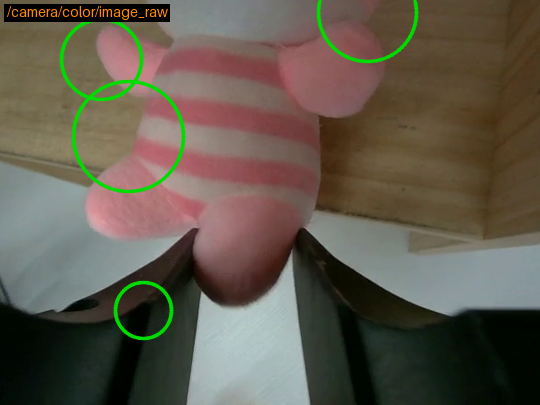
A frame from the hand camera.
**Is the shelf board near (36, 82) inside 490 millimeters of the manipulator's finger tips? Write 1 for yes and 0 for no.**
1

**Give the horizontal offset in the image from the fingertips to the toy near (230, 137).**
Left 6 millimeters.

